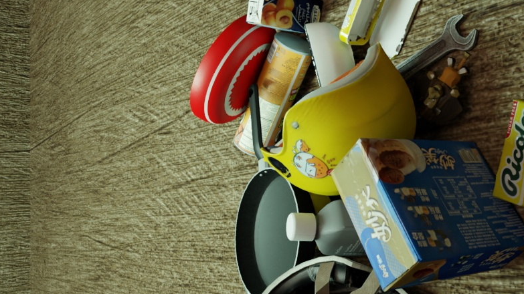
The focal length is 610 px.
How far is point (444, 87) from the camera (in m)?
0.77
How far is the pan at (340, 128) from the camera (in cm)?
97.3
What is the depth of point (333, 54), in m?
0.92
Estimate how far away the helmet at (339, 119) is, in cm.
83.2
